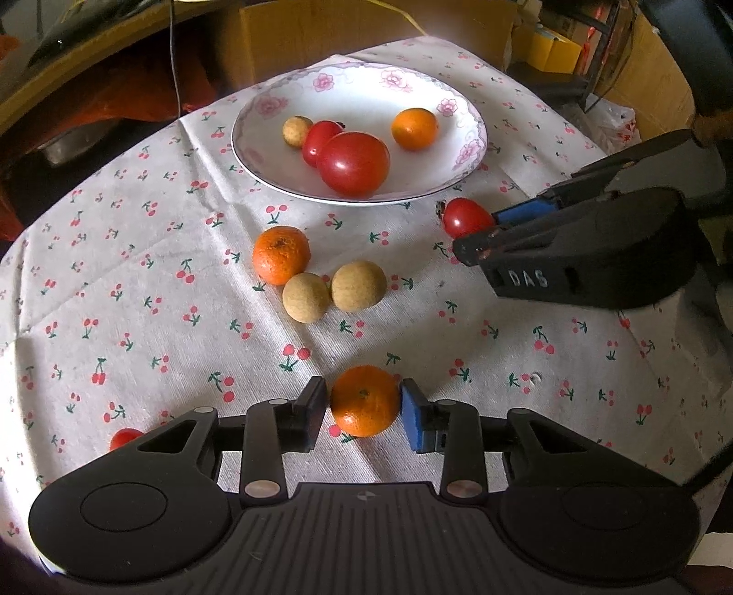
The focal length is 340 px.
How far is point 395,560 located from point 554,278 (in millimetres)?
90

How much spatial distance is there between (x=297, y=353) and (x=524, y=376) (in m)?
0.122

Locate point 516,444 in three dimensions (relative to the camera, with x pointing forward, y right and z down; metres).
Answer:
(0.078, 0.040, 0.035)

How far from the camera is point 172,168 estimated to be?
0.231 m

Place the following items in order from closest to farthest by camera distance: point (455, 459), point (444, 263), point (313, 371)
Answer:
1. point (455, 459)
2. point (313, 371)
3. point (444, 263)

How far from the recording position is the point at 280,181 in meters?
0.194

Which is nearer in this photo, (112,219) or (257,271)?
(257,271)

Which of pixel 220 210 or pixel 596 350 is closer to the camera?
pixel 596 350

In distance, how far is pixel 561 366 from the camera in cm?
17.3

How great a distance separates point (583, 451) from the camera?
67mm

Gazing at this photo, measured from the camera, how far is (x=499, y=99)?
0.932 feet

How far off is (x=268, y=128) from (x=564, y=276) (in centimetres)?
22.7

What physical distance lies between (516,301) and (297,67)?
33.4cm

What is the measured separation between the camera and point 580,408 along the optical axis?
0.162m

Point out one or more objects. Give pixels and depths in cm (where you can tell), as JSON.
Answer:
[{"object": "flowered white plate", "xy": [275, 174]}, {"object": "big tomato", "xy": [353, 163], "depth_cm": 17.8}, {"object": "longan", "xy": [297, 132], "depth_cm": 21.2}, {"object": "mandarin", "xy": [415, 129], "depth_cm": 21.0}, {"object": "small tomato", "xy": [124, 437]}]

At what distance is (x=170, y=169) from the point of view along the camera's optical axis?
23.1 centimetres

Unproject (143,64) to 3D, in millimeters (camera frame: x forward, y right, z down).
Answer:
(300, -302, -333)

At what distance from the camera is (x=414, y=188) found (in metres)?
0.206
